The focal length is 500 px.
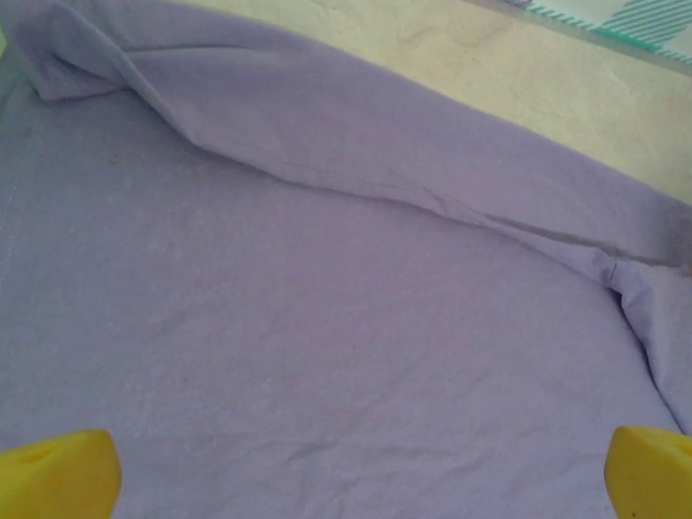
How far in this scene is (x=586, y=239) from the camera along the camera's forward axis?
1.270 feet

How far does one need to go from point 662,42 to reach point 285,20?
1.375ft

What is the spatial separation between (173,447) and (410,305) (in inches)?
6.21

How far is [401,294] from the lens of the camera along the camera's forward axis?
1.027 feet

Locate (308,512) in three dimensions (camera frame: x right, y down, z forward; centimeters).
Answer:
(-2.0, 13.3, 25.7)

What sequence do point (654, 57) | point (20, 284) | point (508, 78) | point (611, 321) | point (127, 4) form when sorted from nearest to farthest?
point (20, 284), point (127, 4), point (611, 321), point (508, 78), point (654, 57)

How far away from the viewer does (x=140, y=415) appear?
0.795ft

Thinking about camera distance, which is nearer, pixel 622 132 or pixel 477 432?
pixel 477 432

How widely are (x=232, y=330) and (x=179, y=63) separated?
16.4 centimetres

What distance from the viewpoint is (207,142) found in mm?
293

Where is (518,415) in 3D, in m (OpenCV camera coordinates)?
(0.114, 0.103, 0.320)

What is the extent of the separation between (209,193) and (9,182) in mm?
97

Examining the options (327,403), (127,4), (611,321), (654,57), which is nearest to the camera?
(327,403)

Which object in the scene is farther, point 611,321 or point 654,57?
point 654,57

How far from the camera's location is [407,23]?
1.246 ft

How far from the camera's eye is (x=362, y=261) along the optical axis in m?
0.309

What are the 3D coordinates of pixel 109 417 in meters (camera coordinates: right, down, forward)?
(-0.114, 0.076, 0.237)

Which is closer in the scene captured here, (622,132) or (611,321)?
(611,321)

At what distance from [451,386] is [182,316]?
167 mm

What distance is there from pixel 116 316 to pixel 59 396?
0.044m

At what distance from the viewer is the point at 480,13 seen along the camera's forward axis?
0.414 meters

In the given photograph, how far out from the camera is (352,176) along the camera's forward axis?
323mm

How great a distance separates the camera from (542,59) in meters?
0.428
